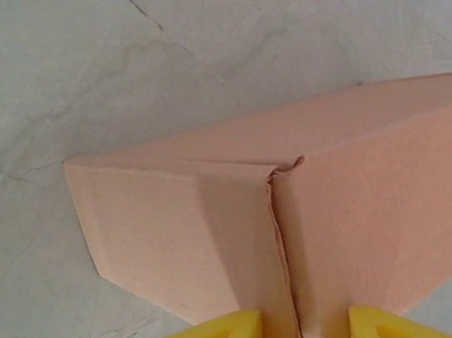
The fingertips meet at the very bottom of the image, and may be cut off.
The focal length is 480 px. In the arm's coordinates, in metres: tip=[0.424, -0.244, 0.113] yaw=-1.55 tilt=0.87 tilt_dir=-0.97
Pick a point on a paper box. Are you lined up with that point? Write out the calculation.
Paper box: pixel (316, 206)
Spot straight below the gripper: (300, 334)
Error right in the picture ≈ -0.002 m
Error up in the picture ≈ 0.026 m
Picture right, in the arm's axes = (cos(yaw), sin(yaw)) = (cos(-1.55), sin(-1.55)) = (0.021, -1.000)
Picture up, in the arm's axes = (-sin(yaw), cos(yaw)) = (1.000, 0.021)
Move = error right * picture right + error up * picture up = -0.002 * (0.021, -1.000) + 0.026 * (1.000, 0.021) = (0.026, 0.003) m
New position = tip + move = (0.424, -0.244) + (0.026, 0.003) = (0.450, -0.241) m
Length of the move = sqrt(0.026^2 + 0.003^2) = 0.026 m
Lined up (within 0.02 m)? 0.026 >= 0.02, so no
